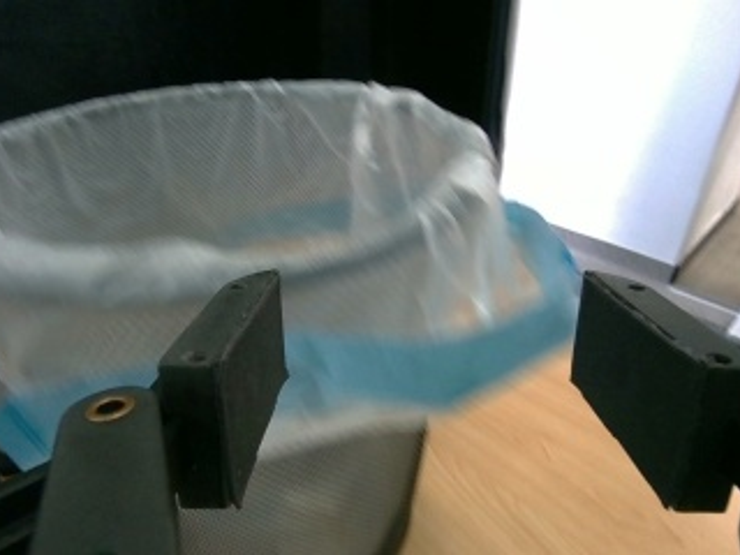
### How far back from the lens is the surface at (x=1, y=42), in m? No need to be exact. Format: JSON
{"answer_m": 1.02}

### Which lies at the greater depth: the surface at (x=551, y=482) or the surface at (x=613, y=109)? Format: JSON
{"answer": "surface at (x=613, y=109)"}

### Estimate how far from the lens the surface at (x=572, y=502) is. Measure in m. No need to be exact. Format: JSON
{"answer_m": 0.36}

### I'm trying to figure out how much farther back the surface at (x=576, y=95) is than the surface at (x=239, y=98). Any idea, in m? No need to be exact. Format: JSON
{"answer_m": 1.29}

### How far into the scene is the surface at (x=616, y=139), counting from the camera, in m? No need to be exact. Format: JSON
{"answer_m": 1.59}

